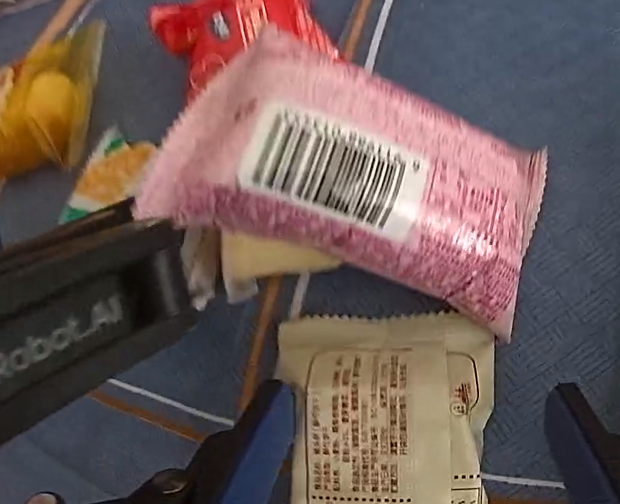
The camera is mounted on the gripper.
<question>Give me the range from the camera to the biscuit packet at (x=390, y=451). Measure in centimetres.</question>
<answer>11.2 cm</answer>
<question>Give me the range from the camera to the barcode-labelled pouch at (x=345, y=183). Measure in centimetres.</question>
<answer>10.0 cm</answer>
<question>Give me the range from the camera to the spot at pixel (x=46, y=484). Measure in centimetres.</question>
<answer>15.9 cm</answer>
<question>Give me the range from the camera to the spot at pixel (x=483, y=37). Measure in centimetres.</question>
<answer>16.2 cm</answer>
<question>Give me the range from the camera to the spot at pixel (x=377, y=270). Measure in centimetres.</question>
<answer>11.7 cm</answer>
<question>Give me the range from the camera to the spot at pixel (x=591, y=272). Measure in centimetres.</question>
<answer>12.5 cm</answer>
